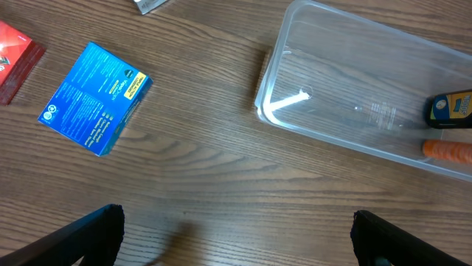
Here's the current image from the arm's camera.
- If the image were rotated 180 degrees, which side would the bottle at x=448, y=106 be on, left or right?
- left
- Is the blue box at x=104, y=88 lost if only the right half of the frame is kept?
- yes
